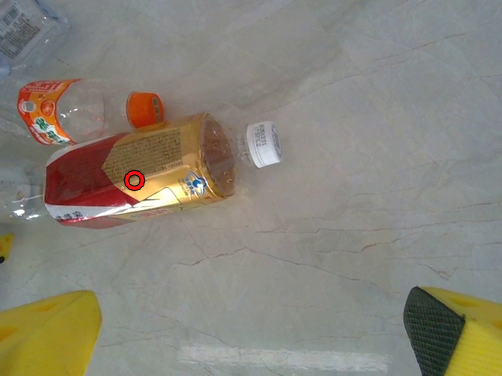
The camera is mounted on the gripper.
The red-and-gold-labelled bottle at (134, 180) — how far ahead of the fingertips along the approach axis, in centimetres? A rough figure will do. 12 cm
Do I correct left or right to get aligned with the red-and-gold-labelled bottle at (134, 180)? Left
